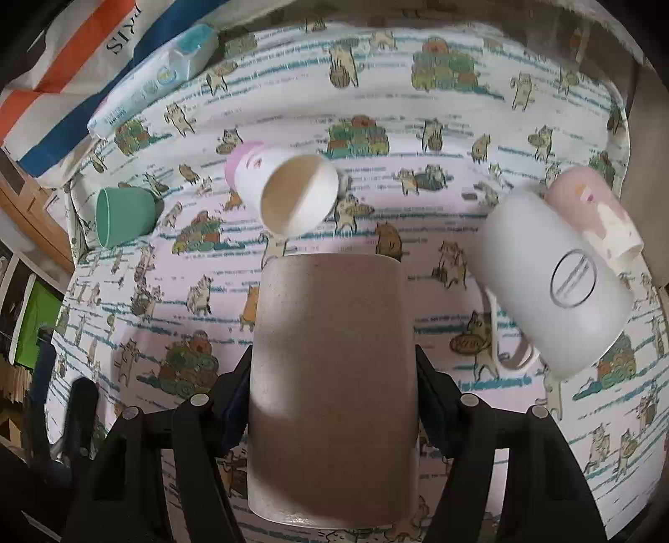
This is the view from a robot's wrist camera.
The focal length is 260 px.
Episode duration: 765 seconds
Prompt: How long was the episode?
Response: The episode lasted 765 seconds.

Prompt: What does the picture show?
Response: A black gripper holds a beige cup above a cat-patterned cloth with several other cups and mugs on it.

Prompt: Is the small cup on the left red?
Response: No, it's green.

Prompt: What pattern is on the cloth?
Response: It has cartoon cats and blue-green lines on white.

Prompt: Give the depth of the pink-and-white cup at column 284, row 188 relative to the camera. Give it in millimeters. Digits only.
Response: 233

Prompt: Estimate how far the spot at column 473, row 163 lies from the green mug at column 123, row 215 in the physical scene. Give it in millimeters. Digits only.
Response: 480

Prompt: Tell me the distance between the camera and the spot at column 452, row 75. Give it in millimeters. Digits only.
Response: 176

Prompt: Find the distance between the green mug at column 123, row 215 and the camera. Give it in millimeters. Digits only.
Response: 269

